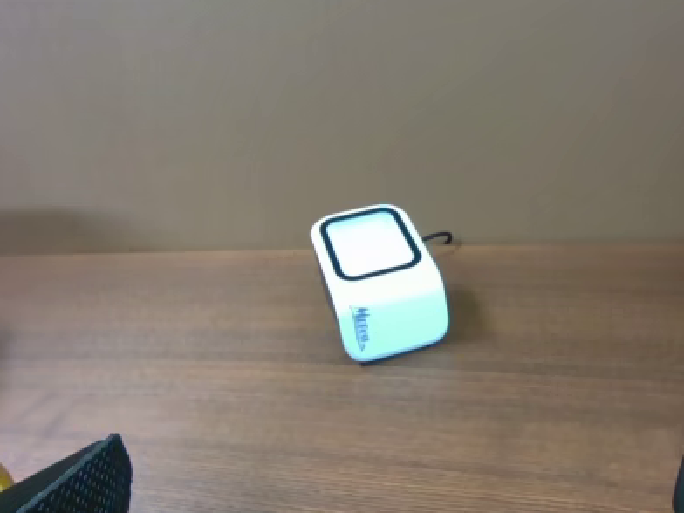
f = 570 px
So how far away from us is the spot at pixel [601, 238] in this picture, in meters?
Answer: Roughly 0.575 m.
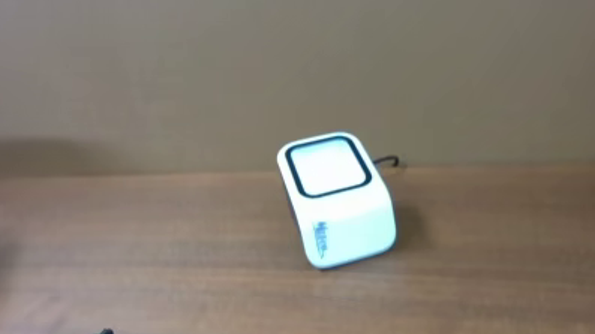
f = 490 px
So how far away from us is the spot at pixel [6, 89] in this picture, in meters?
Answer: Roughly 0.780 m.
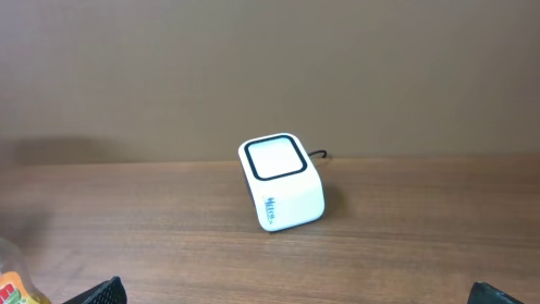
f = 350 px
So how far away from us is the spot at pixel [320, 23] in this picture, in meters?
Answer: Roughly 0.545 m.
